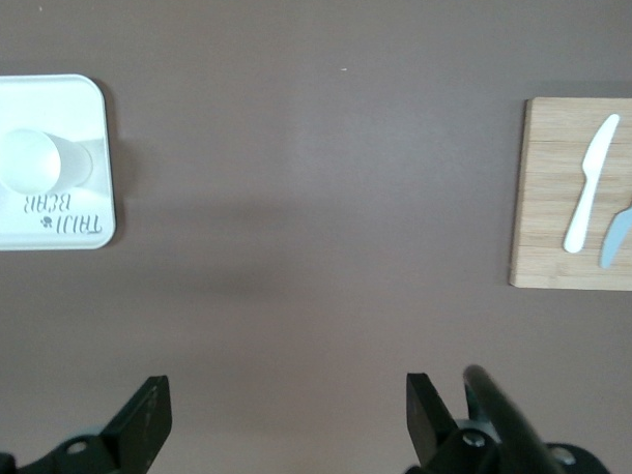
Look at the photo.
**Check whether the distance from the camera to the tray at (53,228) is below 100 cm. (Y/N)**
Y.

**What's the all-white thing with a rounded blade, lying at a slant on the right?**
It's a white knife, likely a plastic one.

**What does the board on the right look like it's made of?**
It looks like it's made of light-coloured wood.

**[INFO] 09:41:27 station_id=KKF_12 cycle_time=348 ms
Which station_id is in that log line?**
The station_id is KKF_12.

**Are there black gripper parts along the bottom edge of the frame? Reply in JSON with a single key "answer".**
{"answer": "yes"}

